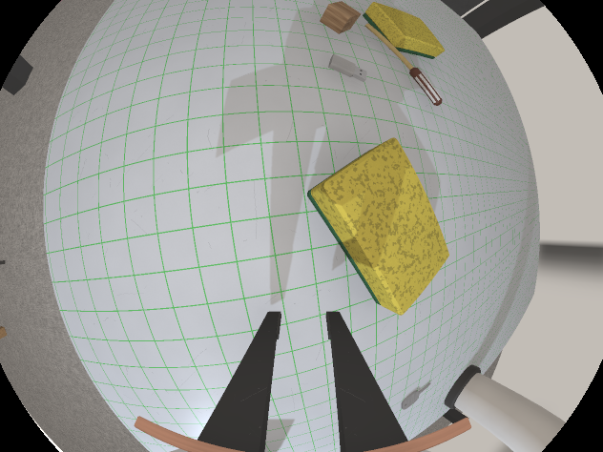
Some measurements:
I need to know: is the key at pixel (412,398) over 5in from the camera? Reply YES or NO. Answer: YES.
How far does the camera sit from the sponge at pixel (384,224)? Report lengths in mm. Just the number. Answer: 107
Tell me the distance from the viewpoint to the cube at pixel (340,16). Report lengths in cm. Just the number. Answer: 11.6
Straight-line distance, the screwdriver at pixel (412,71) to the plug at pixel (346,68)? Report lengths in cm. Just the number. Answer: 9.2
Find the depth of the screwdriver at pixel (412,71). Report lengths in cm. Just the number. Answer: 15.2
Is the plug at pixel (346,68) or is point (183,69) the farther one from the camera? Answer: plug at pixel (346,68)
